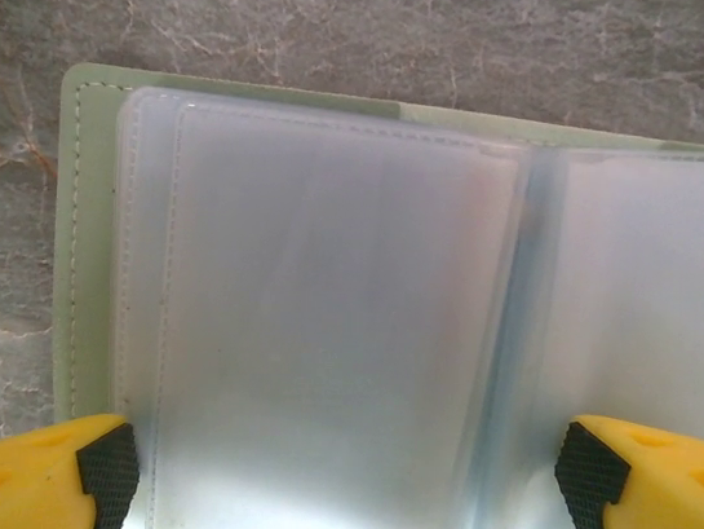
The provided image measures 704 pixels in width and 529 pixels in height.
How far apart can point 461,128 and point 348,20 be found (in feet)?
0.087

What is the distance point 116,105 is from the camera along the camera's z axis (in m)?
0.089

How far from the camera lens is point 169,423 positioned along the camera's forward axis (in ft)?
0.308

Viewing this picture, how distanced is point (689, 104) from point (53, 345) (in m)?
0.124

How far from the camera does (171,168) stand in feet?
0.280

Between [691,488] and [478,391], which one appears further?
[478,391]

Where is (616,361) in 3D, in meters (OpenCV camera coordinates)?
(0.046, 0.017, 0.089)

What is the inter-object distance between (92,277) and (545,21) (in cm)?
9.4

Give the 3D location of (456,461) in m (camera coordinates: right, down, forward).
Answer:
(0.019, 0.035, 0.091)

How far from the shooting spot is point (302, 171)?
83 millimetres

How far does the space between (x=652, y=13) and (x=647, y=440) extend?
0.068 m

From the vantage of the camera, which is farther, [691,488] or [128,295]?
[128,295]

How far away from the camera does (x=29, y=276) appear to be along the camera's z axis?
9.7 cm

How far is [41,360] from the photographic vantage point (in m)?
0.101

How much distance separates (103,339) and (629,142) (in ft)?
0.337

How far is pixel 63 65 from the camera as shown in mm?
88

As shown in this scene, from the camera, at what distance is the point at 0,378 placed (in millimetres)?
102

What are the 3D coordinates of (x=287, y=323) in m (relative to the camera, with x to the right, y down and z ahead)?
(-0.011, 0.010, 0.088)

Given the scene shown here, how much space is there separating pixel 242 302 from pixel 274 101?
3.5cm

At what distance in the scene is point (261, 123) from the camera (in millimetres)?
83
